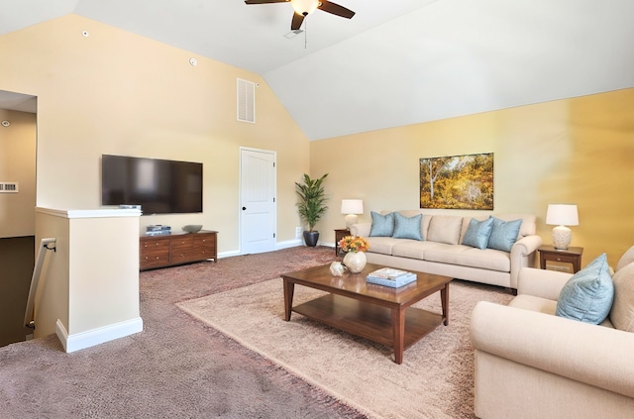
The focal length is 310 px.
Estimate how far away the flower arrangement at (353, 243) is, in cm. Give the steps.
Endpoints: (338, 244), (369, 243)
Physical span ≈ 29.5 cm
Span in the image = √((369 − 338)² + (244 − 243)²) = 31 px
Distance from the camera = focal length × physical span ÷ span in the image = 310 × 29.5 ÷ 31 = 295.0 cm
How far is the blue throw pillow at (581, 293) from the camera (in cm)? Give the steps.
Endpoints: (600, 254), (600, 324)
Physical span ≈ 34.0 cm
Span in the image = 324 − 254 = 70 px
Distance from the camera = focal length × physical span ÷ span in the image = 310 × 34.0 ÷ 70 = 150.6 cm
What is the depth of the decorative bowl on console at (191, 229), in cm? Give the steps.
Endpoints: (181, 228), (202, 228)
Physical span ≈ 34.6 cm
Span in the image = 202 − 181 = 21 px
Distance from the camera = focal length × physical span ÷ span in the image = 310 × 34.6 ÷ 21 = 510.8 cm
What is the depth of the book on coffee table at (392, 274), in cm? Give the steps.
Endpoints: (371, 272), (410, 276)
Physical span ≈ 34.5 cm
Span in the image = √((410 − 371)² + (276 − 272)²) = 39 px
Distance from the camera = focal length × physical span ÷ span in the image = 310 × 34.5 ÷ 39 = 274.2 cm
